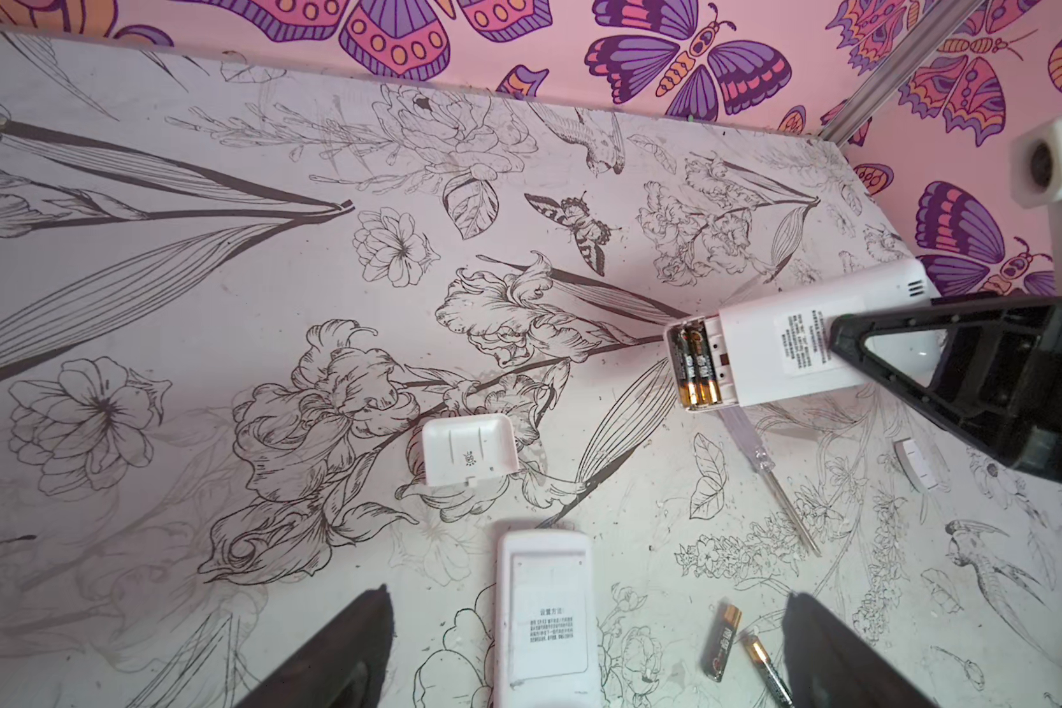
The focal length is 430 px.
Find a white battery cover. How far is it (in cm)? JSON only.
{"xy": [467, 450], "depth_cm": 26.4}
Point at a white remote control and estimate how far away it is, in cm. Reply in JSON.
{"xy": [791, 338], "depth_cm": 22.4}
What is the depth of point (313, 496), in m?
0.23
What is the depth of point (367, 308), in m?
0.28
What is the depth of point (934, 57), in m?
0.65
